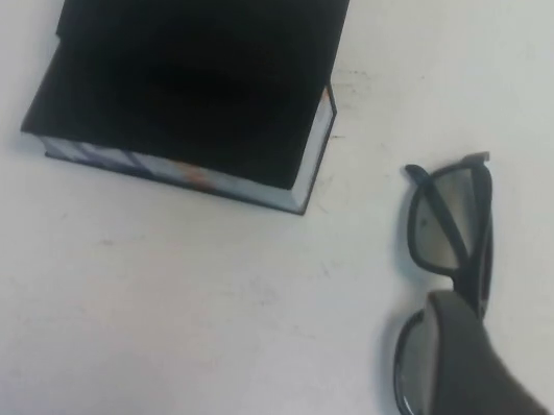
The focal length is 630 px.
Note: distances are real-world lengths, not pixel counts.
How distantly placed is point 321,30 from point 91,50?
131mm

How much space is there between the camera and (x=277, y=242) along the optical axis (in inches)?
13.98

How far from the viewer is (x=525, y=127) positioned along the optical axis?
344mm

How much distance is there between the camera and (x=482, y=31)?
370mm

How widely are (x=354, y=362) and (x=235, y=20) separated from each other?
0.629ft

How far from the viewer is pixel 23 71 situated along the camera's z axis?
0.441m

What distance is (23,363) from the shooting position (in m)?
0.362

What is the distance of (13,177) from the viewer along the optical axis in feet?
1.351

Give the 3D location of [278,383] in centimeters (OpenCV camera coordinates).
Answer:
(0.1, 9.1, 32.7)

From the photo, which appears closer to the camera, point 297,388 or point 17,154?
point 297,388

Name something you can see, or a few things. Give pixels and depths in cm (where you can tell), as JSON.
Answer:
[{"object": "case", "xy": [190, 74], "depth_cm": 34.9}, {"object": "glasses", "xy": [451, 229]}]

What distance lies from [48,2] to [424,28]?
0.263 metres

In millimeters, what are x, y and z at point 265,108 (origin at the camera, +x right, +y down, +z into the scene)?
(-6, -52, 335)

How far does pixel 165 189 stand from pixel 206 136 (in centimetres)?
5.9

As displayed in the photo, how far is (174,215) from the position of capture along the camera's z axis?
0.376 m

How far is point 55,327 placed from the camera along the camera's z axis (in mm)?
366
